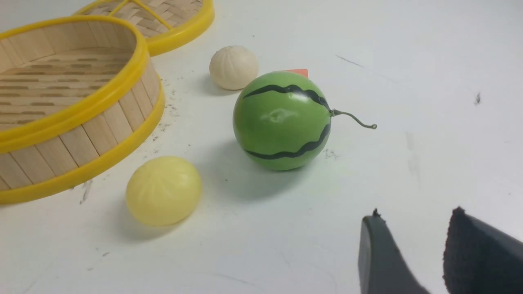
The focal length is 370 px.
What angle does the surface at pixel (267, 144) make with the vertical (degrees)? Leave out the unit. 9
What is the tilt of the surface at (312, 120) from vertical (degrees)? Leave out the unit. 28
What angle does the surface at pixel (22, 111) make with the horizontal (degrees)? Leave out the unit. 1
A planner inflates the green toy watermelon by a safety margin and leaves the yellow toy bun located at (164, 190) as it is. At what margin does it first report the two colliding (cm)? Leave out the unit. 3.6
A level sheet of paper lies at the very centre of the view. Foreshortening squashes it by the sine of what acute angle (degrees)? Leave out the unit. 42
